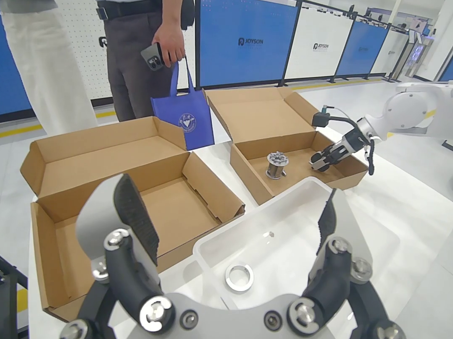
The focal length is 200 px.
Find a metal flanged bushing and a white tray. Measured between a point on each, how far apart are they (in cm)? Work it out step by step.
Metal flanged bushing: at (237, 288), depth ≈ 33.7 cm
White tray: at (278, 238), depth ≈ 42.2 cm
Offset across the image ≈ 10.9 cm
Depth offset = 42.2 - 33.7 = 8.5 cm
Distance = √(offset across the image² + depth offset²) = √(10.9² + 8.5²) = 13.8 cm
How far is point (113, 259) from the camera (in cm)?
7.9
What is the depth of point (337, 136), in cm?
76.2
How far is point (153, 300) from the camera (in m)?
0.065
